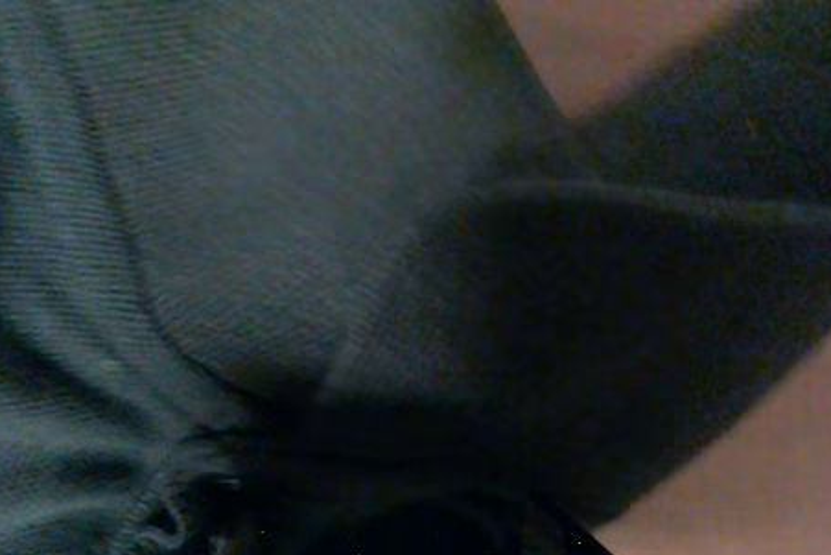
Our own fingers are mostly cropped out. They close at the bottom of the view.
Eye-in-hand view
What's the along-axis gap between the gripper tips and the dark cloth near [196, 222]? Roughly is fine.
49mm
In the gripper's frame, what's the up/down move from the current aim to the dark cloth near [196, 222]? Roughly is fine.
Up: 40mm
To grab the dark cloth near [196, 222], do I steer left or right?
Left
